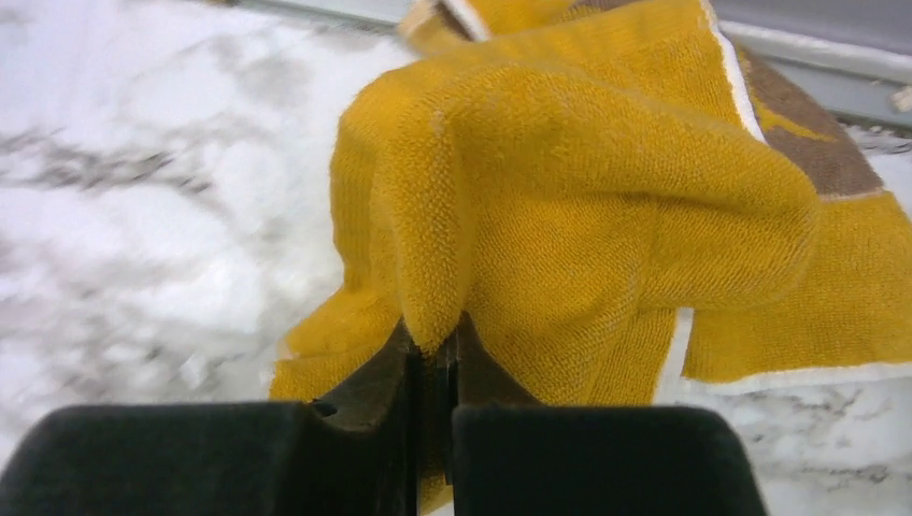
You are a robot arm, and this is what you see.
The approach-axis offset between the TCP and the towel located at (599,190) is 1.8cm.
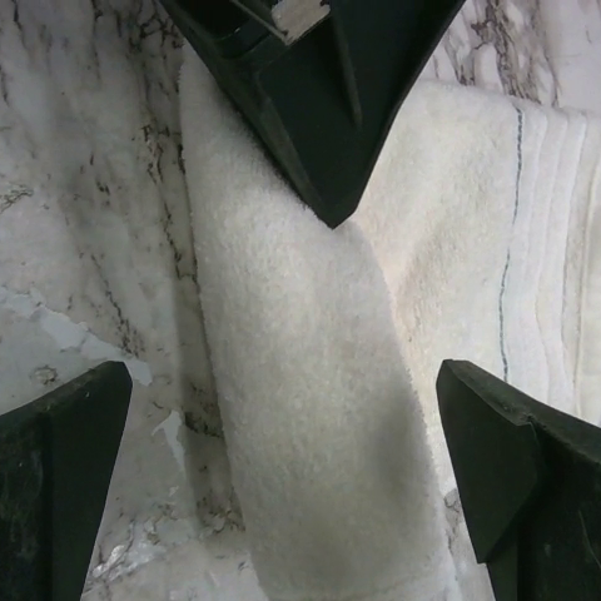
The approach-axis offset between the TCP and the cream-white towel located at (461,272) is 6.1cm.
